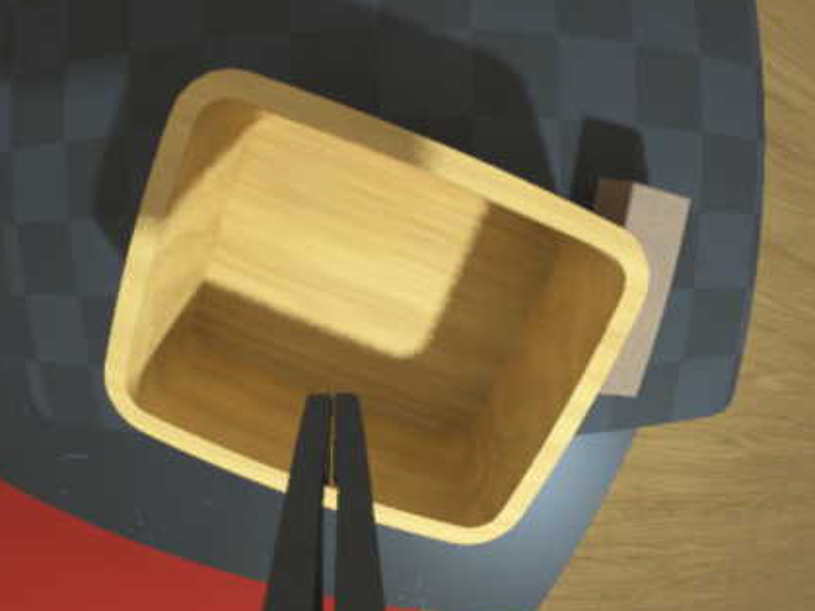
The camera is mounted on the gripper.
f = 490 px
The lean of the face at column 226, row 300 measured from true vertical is 90°.
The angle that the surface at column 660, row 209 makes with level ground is 0°.
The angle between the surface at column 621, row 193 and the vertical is 1°.
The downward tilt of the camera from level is 73°.
